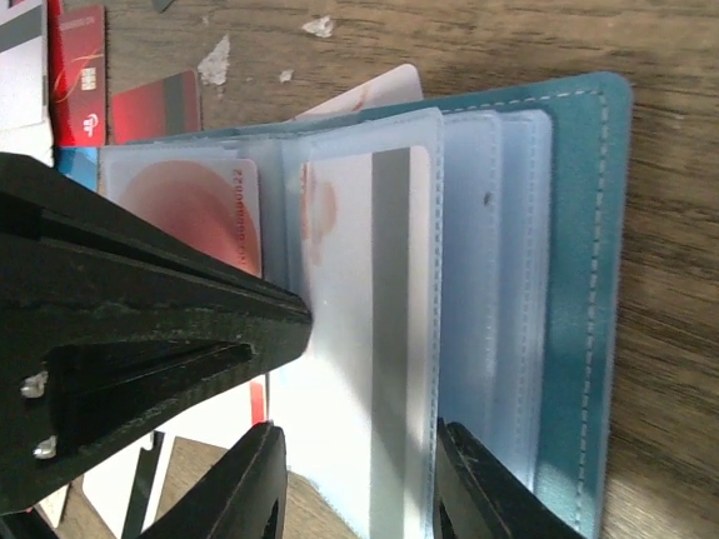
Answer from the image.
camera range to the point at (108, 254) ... 9.7 centimeters
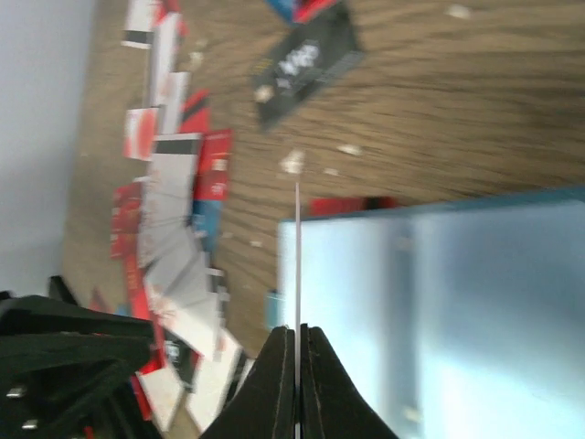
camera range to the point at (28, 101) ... 56.2 centimeters
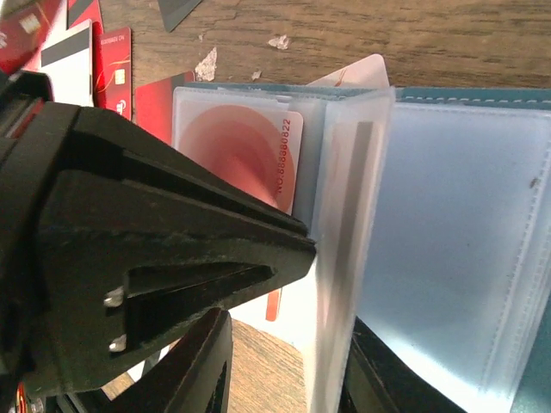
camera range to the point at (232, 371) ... 17.0 centimeters
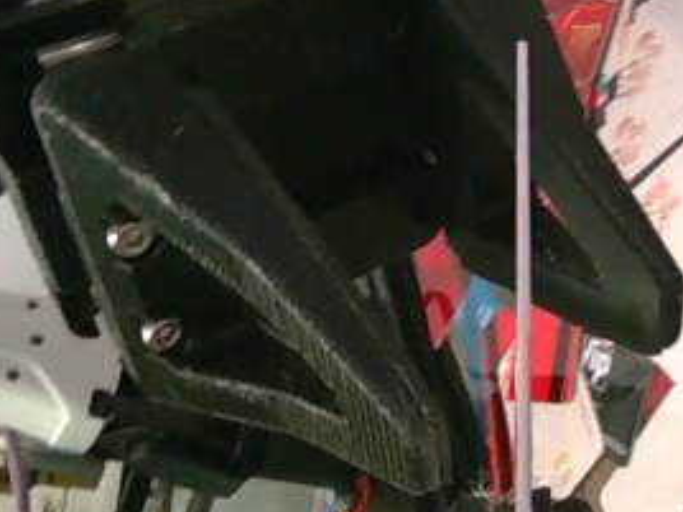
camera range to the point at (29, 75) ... 17.1 centimeters
